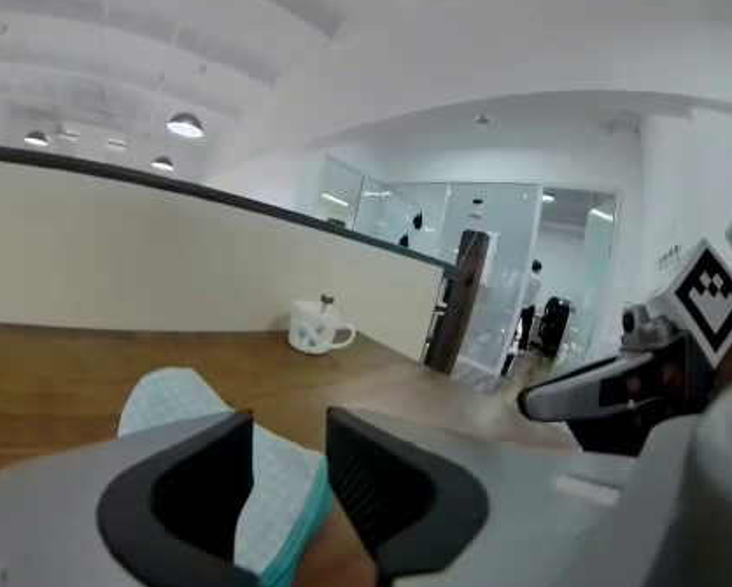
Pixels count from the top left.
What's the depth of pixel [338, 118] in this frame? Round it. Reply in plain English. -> Looks like 2.6 m.
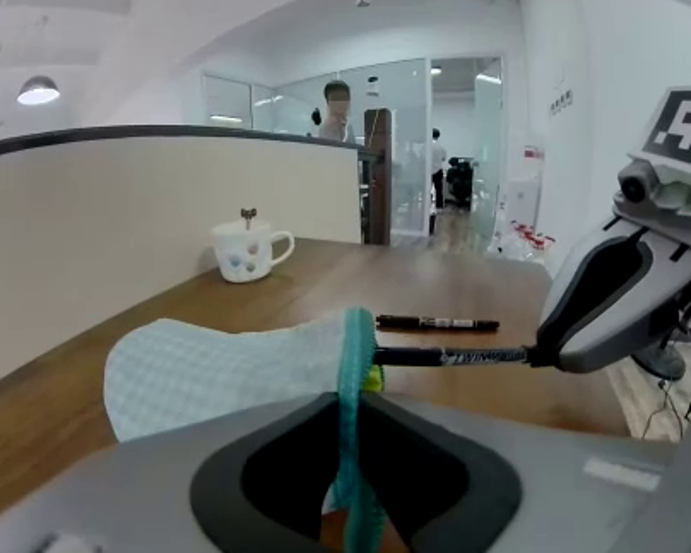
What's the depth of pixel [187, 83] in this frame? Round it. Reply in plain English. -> Looks like 2.6 m.
